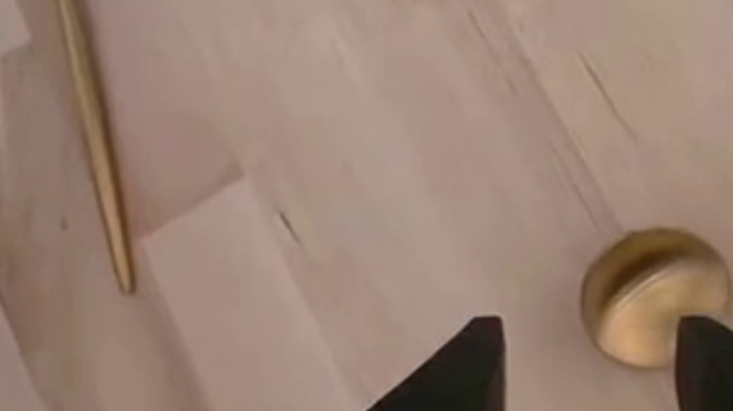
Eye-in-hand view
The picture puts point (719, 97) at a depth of 20.8 centimeters.
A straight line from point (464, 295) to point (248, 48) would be 10.3 centimeters long.
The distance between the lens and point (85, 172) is 27.5 centimeters.
